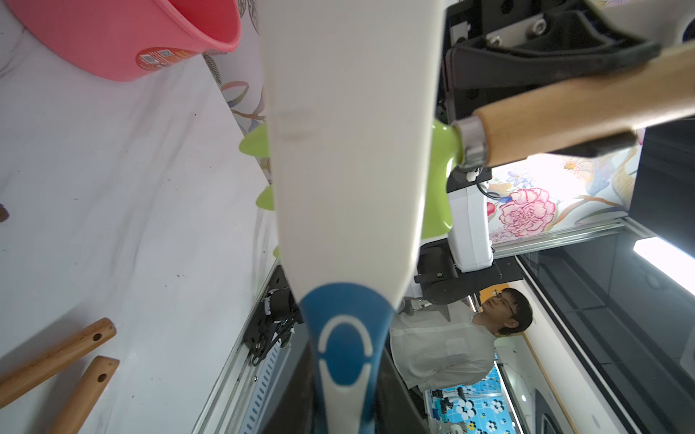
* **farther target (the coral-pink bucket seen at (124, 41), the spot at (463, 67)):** The coral-pink bucket seen at (124, 41).
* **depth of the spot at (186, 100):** 470 mm.
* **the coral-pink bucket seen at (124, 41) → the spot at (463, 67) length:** 367 mm.
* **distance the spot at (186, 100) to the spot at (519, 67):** 548 mm.
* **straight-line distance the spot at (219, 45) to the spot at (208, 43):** 16 mm.
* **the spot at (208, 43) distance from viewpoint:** 292 mm.
